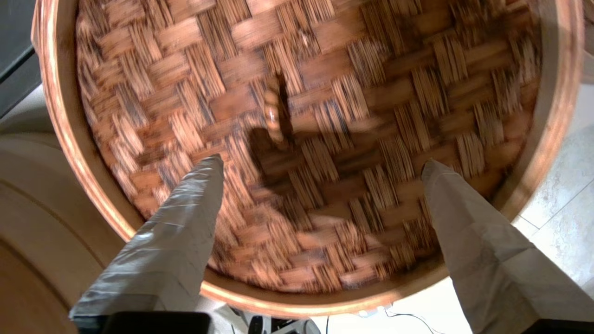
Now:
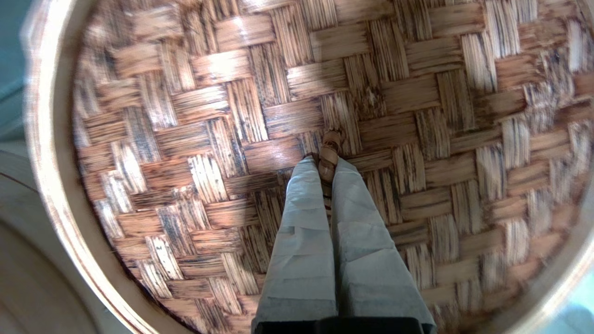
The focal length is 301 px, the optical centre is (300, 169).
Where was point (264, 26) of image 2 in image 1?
out of view
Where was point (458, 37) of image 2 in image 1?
out of view
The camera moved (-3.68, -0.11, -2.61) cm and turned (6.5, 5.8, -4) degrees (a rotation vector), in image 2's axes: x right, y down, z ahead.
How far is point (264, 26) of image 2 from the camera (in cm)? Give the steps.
Same point in image 1: out of view, so can't triangulate
Depth by eye ≈ 15.2 cm
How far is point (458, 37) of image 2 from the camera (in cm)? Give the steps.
Same point in image 1: out of view, so can't triangulate
Depth by eye ≈ 15.4 cm
